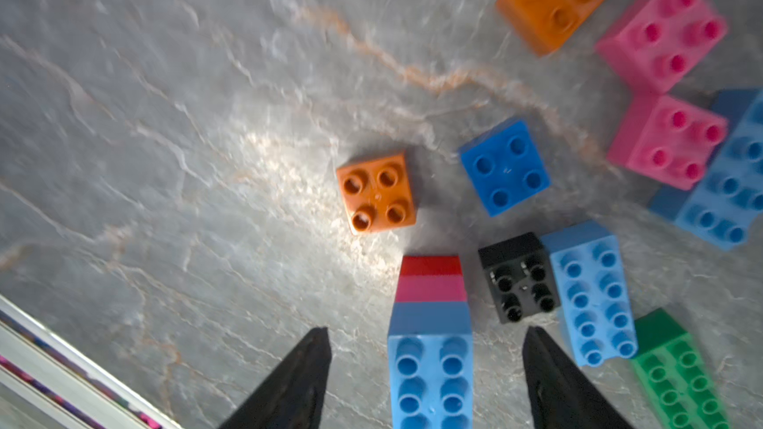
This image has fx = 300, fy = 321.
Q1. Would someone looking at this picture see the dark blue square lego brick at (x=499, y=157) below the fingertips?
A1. no

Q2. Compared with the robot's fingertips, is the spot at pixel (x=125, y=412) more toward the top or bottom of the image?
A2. bottom

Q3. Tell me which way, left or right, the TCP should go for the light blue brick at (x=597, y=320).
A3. right

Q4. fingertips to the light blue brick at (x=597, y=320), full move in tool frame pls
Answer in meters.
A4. 0.086 to the right, 0.039 down, 0.042 forward

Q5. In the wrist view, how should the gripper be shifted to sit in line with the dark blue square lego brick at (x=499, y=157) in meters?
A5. 0.032 to the right, 0.036 up

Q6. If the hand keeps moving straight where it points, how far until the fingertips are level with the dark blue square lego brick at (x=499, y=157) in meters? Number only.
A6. 0.060

